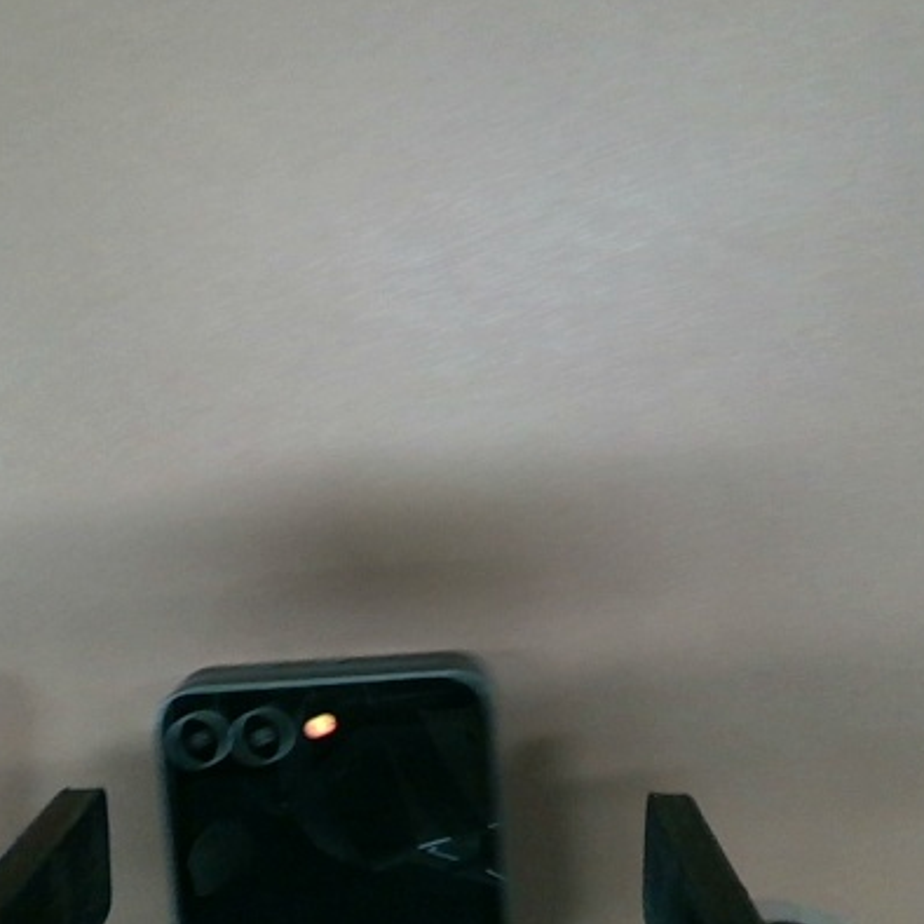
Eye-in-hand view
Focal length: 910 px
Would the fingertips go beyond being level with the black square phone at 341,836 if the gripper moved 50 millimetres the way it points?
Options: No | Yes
Yes
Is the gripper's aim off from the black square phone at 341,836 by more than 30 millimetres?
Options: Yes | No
No
